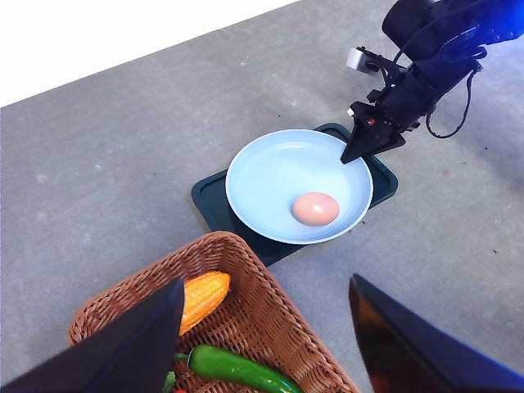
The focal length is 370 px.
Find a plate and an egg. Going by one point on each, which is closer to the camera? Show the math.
Plate: pixel (270, 175), depth ~ 55.8 cm
Egg: pixel (316, 209), depth ~ 48.7 cm
Depths: 48.7 < 55.8
Closer to the camera: egg
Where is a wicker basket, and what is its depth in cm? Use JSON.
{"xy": [270, 303], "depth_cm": 39.3}
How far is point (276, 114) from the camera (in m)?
0.646
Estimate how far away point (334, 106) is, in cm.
65.9
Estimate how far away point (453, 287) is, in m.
0.460
